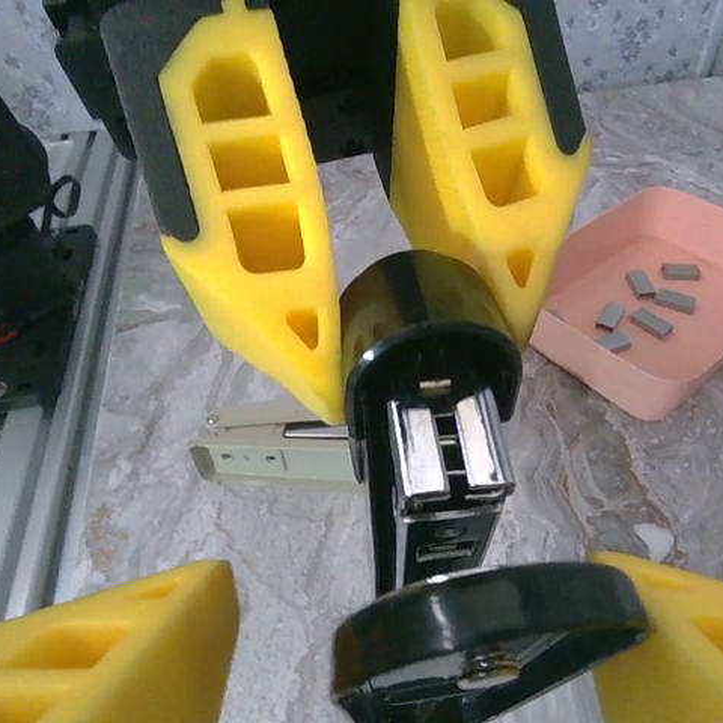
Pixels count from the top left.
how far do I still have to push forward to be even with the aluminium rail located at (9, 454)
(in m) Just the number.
0.224
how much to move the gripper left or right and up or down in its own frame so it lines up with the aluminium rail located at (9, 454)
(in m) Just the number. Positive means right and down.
-0.236, 0.127
